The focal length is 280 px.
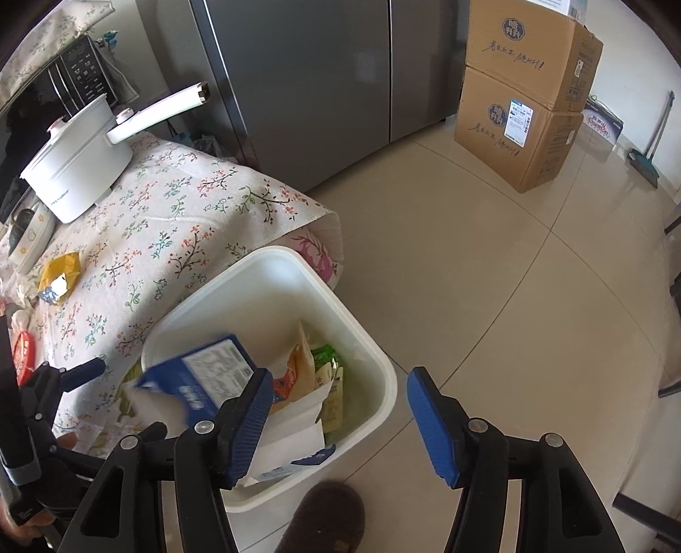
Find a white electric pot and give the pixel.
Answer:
(80, 167)

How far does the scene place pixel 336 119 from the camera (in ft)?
1.852

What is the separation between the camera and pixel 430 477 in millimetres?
365

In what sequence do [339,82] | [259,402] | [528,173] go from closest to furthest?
[259,402] → [339,82] → [528,173]

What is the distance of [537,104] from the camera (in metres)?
0.476

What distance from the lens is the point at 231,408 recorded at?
8.1cm

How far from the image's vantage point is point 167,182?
335 millimetres

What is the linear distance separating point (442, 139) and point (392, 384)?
0.920 metres

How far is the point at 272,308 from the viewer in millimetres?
375

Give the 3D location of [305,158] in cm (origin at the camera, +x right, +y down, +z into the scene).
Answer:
(-7.9, -26.9, 58.2)

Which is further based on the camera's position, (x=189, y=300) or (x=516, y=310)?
(x=516, y=310)

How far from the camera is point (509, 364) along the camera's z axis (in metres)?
0.456

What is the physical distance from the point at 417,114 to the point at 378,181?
0.294 m

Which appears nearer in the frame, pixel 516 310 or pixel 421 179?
pixel 516 310

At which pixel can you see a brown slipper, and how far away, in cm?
[322,525], 29.3 cm

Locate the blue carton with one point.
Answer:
(205, 373)

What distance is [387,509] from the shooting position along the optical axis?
1.118 ft

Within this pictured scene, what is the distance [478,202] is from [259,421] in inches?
30.18

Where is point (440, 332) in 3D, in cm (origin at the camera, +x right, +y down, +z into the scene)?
(19.5, 10.7, 50.5)

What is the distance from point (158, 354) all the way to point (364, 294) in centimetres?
40.0

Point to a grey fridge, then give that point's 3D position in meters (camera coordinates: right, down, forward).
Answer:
(317, 78), at (-0.046, -0.408, 0.455)
